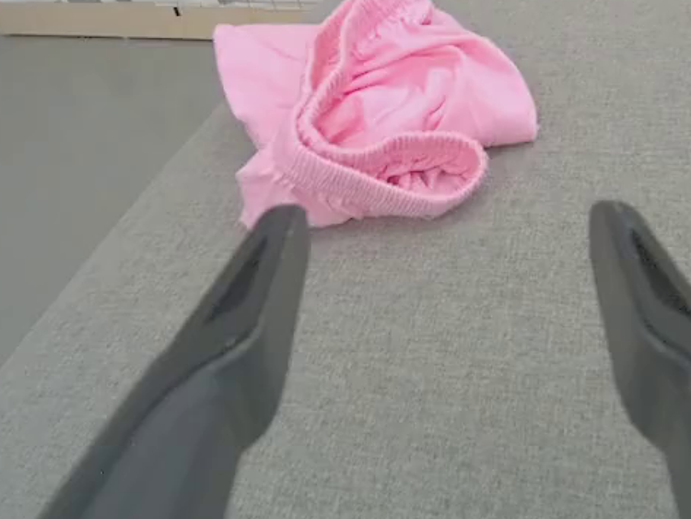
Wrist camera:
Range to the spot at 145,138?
114.0 cm
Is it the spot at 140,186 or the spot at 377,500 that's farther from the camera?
The spot at 140,186
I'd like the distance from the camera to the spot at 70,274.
94.4 cm
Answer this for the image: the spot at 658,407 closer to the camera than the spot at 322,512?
Yes
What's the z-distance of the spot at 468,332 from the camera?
27.4 cm
